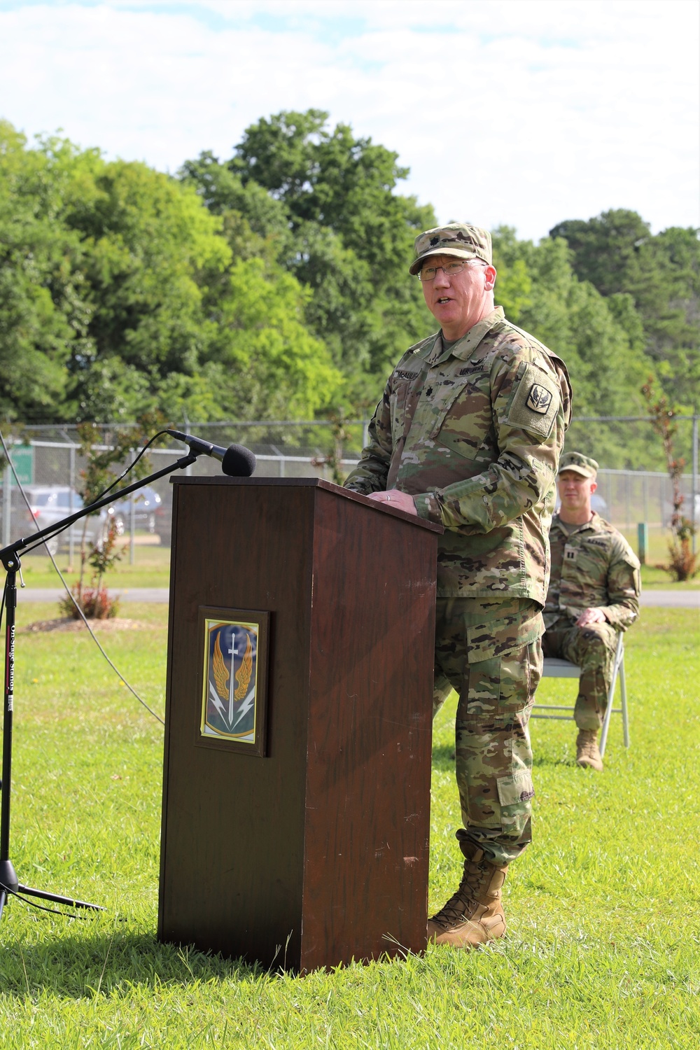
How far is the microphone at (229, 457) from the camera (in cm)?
315.6
